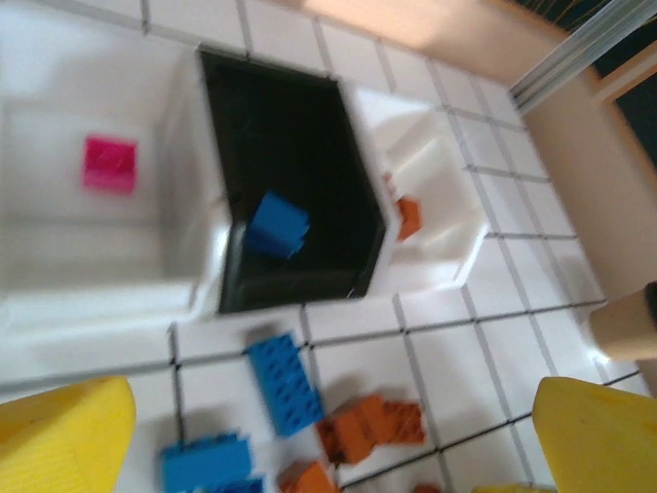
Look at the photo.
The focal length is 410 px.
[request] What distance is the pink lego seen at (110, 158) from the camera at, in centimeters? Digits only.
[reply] 27.0
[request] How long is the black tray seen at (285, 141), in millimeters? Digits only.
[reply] 179
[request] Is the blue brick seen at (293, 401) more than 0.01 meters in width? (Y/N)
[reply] Y
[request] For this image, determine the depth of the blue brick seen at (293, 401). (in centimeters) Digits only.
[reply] 26.9
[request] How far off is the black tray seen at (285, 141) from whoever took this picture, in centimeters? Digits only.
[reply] 38.4
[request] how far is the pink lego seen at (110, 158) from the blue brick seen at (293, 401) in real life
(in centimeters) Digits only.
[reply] 20.3
